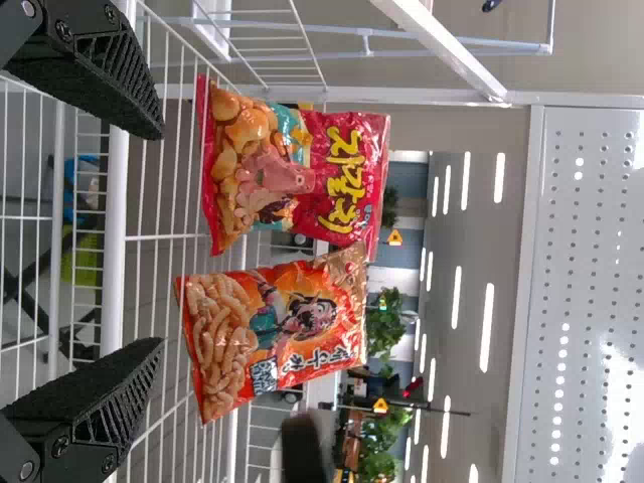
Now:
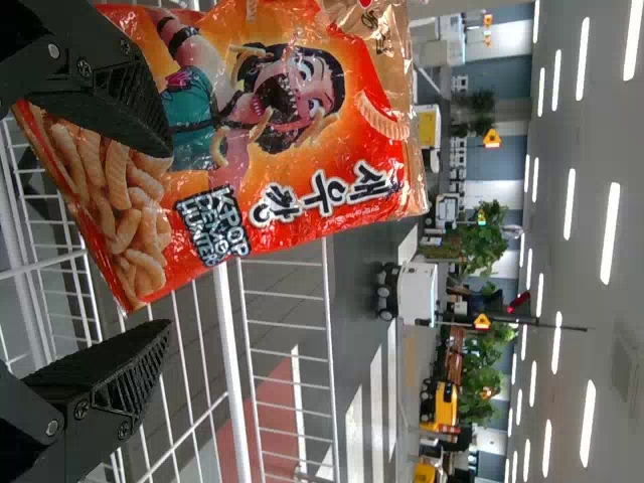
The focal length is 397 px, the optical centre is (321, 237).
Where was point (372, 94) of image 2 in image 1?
[348, 314]
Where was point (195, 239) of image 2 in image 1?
[253, 383]
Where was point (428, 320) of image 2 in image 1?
[330, 404]
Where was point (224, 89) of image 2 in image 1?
[282, 314]
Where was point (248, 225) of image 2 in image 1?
[279, 375]
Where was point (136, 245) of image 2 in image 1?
[225, 389]
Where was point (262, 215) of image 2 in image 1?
[285, 369]
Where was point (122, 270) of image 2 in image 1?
[210, 401]
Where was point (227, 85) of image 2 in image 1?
[283, 312]
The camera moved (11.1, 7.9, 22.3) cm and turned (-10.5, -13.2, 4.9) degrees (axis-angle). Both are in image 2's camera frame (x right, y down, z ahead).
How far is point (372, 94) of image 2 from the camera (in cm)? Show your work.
In image 1: (348, 314)
Lens distortion: small
Corrected for the turn = (348, 314) rotated by (10.5, 13.2, -4.9) degrees = (445, 235)
Shift in y = 235 - 94 = 141 px
Pixels from centre = 235 - 237 = -2 px
Depth = (focal length * move down - pixels from centre * move ahead) / shift = (397 * 7.9 - (-2) * 22.3) / 141 = (3136.3 - (-44.6)) / 141 = 3180.9 / 141 = 22.6 cm
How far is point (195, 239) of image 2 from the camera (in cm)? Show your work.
In image 1: (253, 383)
Lens distortion: small
Corrected for the turn = (253, 383) rotated by (10.5, 13.2, -4.9) degrees = (355, 305)
Shift in x = 355 - 195 = 160 px
Pixels from centre = 355 - 321 = 34 px
Depth = (focal length * move right - pixels from centre * move ahead) / shift = (397 * 11.1 - 34 * 22.3) / 160 = (4406.7 - 758.2) / 160 = 3648.5 / 160 = 22.8 cm
